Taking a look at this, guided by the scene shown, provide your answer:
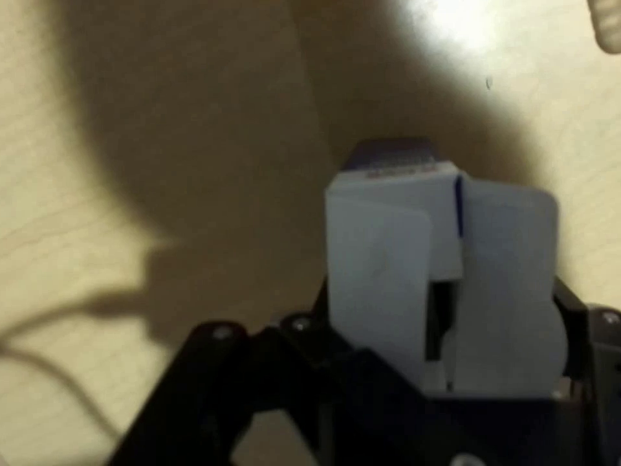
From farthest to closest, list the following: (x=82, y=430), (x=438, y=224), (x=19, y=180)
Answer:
1. (x=82, y=430)
2. (x=19, y=180)
3. (x=438, y=224)

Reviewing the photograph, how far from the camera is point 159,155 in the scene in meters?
0.222

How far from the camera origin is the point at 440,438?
2.87 inches

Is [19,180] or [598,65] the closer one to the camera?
[598,65]

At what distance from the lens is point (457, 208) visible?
0.104 meters

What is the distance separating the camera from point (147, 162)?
22.3cm

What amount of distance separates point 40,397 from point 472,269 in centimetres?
23.8

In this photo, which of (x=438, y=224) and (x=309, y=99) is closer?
(x=438, y=224)

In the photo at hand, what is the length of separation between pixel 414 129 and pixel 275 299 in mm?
105

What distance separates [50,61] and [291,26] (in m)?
0.106

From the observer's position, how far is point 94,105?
21.9cm

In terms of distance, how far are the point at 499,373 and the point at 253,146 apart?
14.9 centimetres

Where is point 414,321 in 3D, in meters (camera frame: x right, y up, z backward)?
(0.024, -0.020, -0.106)

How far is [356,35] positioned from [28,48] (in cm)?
14.2

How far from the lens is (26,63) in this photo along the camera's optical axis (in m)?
0.216

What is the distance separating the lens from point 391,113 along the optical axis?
0.213 meters

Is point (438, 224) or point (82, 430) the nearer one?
point (438, 224)

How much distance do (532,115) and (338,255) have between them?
5.96 inches

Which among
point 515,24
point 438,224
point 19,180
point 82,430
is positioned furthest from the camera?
point 82,430

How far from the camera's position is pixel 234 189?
8.81 inches

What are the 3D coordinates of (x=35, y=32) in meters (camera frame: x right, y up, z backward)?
(-0.117, 0.086, -0.214)

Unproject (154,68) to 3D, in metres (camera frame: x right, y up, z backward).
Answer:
(-0.068, 0.072, -0.214)

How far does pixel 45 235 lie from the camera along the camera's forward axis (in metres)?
0.233
